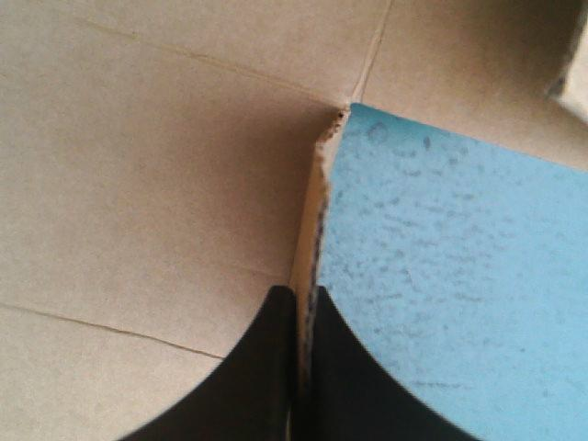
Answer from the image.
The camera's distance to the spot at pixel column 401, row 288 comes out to 212 millimeters.
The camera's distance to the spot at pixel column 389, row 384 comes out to 76 millimeters.
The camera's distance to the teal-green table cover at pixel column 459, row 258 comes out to 215 millimeters.
